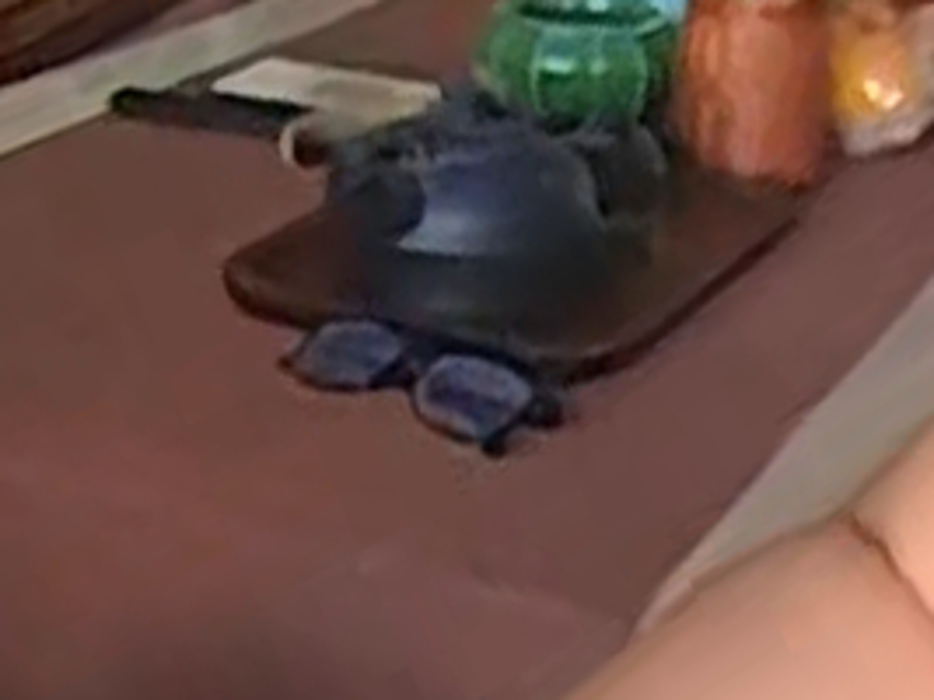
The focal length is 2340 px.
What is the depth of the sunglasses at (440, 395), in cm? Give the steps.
Edge pixels: (302, 333), (549, 429)
Real size ≈ 11.0 cm
Size in pixels = √((549 - 302)² + (429 - 333)²) = 265 px
Depth = focal length · real size / size in pixels = 2340 · 11.0 / 265 = 97.1 cm
